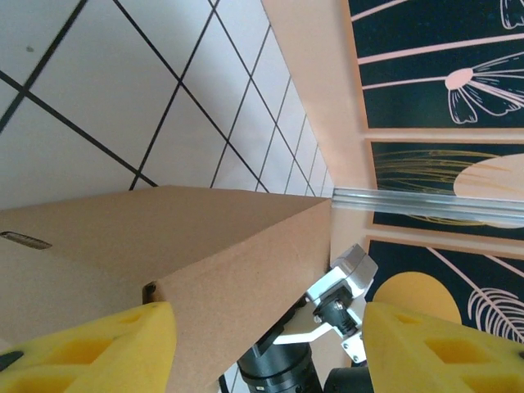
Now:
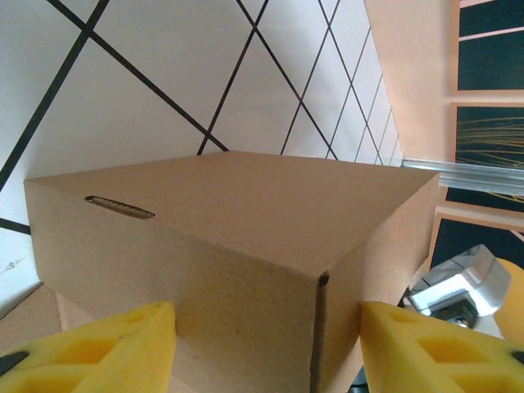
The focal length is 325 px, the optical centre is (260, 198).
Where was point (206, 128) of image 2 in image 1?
[137, 168]
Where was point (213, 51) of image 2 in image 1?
[141, 102]
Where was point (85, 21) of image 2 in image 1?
[22, 84]
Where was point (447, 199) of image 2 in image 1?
[374, 222]
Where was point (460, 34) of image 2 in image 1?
[362, 84]
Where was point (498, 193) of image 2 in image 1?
[414, 215]
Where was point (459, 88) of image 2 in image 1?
[370, 127]
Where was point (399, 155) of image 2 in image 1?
[331, 185]
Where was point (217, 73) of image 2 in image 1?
[145, 120]
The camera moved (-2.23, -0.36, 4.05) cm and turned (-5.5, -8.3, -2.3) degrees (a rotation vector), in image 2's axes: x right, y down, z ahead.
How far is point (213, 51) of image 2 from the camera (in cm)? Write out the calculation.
Match in image 1: (141, 102)
Lens distortion: small
Without the rotation = (141, 102) rotated by (5.5, 8.3, 2.3) degrees = (193, 68)
Shift in x = 193 − 213 = -20 px
Pixels from centre = 193 − 260 = -67 px
Depth = (focal length × move right − pixels from centre × move ahead) ÷ shift = (325 × (-2.23) − (-67) × 4.05) ÷ (-20) = (-724.75 − (-271.35)) ÷ (-20) = -453.4 ÷ (-20) = 22.7 cm
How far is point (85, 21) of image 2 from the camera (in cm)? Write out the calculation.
Match in image 1: (22, 84)
Lens distortion: small
Without the rotation = (22, 84) rotated by (5.5, 8.3, 2.3) degrees = (85, 51)
Shift in y = 51 − 21 = 30 px
Pixels from centre = 51 − 198 = -147 px
Depth = (focal length × move down − pixels from centre × move ahead) ÷ shift = (325 × (-0.36) − (-147) × 4.05) ÷ 30 = (-117 − (-595.35)) ÷ 30 = 478.35 ÷ 30 = 15.9 cm
